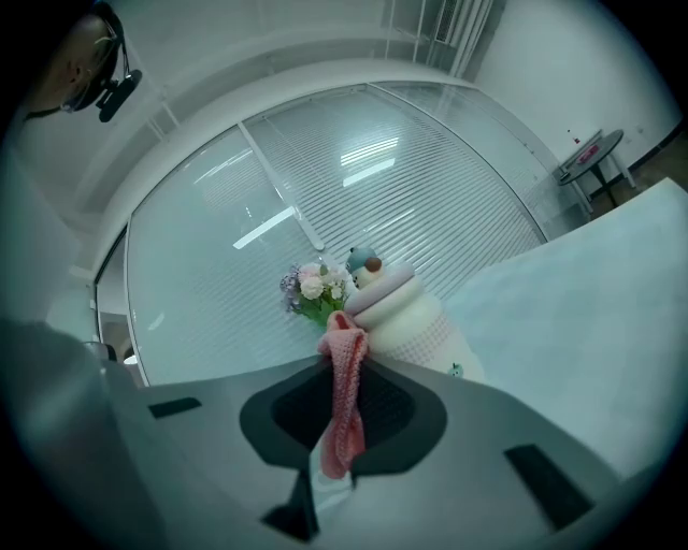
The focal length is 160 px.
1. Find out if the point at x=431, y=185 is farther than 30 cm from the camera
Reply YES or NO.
YES.
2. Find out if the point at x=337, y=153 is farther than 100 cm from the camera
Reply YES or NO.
NO.
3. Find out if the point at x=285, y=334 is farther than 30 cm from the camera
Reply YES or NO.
YES.
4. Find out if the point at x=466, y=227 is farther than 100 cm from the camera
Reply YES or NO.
NO.
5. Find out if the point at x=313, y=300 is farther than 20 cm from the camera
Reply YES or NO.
YES.
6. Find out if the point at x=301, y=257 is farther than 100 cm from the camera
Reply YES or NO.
NO.
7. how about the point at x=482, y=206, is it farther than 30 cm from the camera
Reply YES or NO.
YES.
